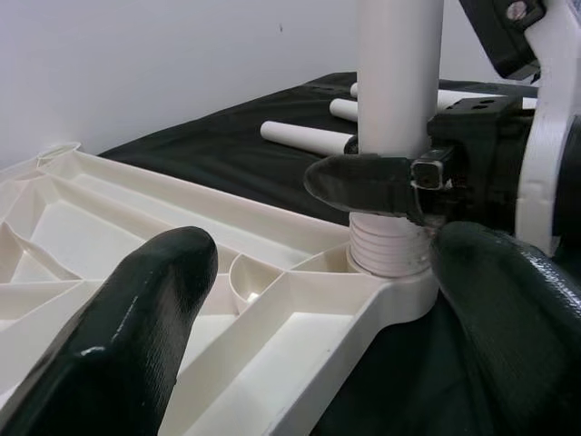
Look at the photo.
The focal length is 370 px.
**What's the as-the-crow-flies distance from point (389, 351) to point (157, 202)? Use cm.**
24 centimeters

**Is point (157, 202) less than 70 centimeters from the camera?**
yep

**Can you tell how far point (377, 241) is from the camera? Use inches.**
7 inches

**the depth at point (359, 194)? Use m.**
0.16 meters

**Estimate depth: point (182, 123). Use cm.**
61 centimeters

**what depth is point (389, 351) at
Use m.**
0.19 meters

